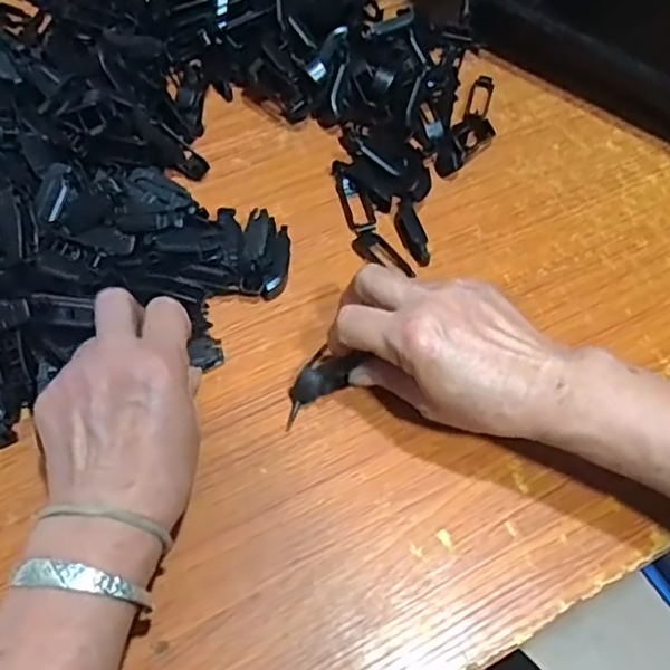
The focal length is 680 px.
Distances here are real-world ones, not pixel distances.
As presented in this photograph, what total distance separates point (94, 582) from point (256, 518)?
0.345ft

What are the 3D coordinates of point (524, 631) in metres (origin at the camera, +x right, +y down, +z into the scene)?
(0.098, 0.153, 0.350)

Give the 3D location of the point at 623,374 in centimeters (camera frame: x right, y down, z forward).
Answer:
(14.3, 2.0, 33.5)

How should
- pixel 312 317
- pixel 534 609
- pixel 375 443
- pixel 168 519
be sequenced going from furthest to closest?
pixel 312 317 → pixel 375 443 → pixel 534 609 → pixel 168 519

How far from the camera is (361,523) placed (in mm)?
376

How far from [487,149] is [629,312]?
0.558ft

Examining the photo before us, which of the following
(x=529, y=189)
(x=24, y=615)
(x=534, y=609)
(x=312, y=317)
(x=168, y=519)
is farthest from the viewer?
(x=529, y=189)

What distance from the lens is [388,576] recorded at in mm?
361

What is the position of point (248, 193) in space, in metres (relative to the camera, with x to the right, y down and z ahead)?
(-0.064, -0.104, 0.499)

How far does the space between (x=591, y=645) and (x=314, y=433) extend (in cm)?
68.6

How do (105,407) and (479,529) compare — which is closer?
(105,407)

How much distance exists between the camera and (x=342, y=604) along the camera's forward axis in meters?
0.352

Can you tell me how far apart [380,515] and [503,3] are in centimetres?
42.1

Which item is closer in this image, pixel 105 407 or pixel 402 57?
pixel 105 407

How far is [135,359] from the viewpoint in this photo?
1.099 ft

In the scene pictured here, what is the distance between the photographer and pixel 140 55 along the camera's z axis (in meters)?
0.520

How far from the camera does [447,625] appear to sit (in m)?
0.349

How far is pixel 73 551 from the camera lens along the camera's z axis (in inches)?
11.52

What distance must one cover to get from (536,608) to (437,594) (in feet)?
0.174

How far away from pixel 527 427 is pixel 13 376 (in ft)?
0.924

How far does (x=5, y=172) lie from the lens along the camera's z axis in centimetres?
42.8

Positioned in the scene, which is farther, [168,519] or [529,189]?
[529,189]

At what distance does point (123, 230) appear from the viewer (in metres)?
0.431
